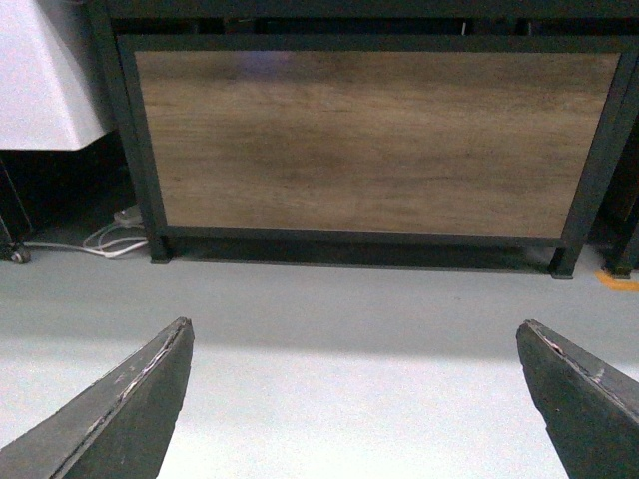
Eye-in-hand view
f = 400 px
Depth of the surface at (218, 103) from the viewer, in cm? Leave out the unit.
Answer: 82.2
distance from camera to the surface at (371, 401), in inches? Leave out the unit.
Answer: 26.9
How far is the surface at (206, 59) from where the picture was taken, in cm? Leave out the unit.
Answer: 77.8
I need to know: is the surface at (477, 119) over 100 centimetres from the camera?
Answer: No.
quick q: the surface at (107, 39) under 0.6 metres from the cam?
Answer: No.
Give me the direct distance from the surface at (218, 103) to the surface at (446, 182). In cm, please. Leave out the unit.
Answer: 51.8
